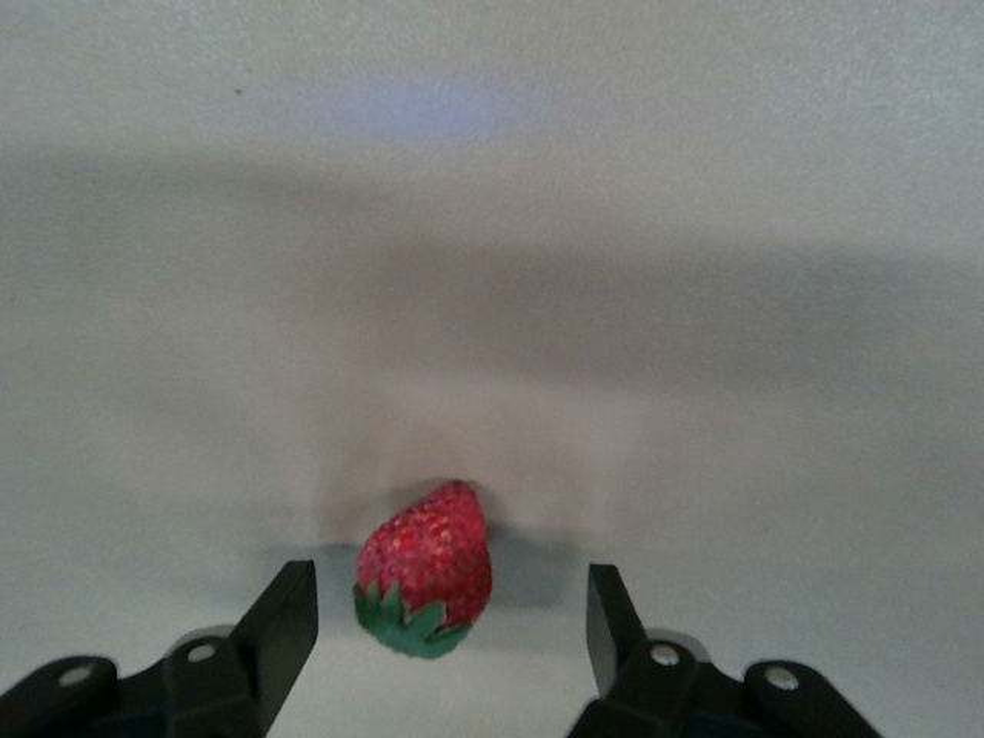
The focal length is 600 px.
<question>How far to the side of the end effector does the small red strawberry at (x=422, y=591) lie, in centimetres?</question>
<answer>0.6 cm left</answer>
